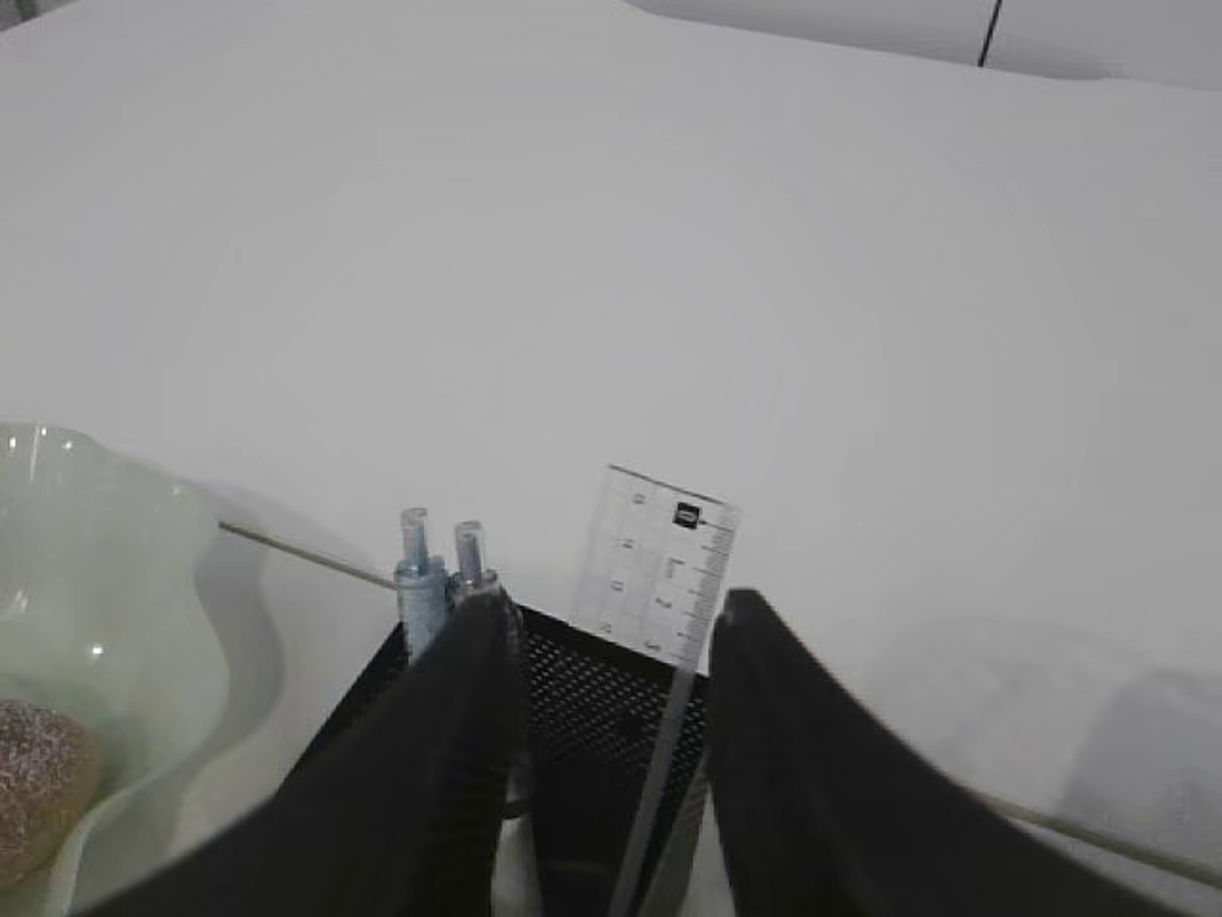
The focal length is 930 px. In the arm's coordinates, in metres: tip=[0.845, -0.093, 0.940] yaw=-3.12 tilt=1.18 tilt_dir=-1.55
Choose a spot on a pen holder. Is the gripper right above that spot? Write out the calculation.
Pen holder: at (575, 734)
Going straight down, the gripper lands at: (596, 904)
Offset right in the picture ≈ -0.004 m
Offset up in the picture ≈ 0.027 m
Picture right, in the arm's axes = (cos(yaw), sin(yaw)) = (cos(-3.12), sin(-3.12)) = (-1.000, -0.022)
Picture up, in the arm's axes = (-sin(yaw), cos(yaw)) = (0.022, -1.000)
Move = offset right · picture right + offset up · picture up = -0.004 · (-1.000, -0.022) + 0.027 · (0.022, -1.000) = (0.005, -0.027) m
New position = tip + move = (0.845, -0.093) + (0.005, -0.027) = (0.850, -0.120) m
Distance to move = √(0.005² + (-0.027)²) = 0.027 m
Lined up (within 0.02 m)? 0.027 ≥ 0.02, so no
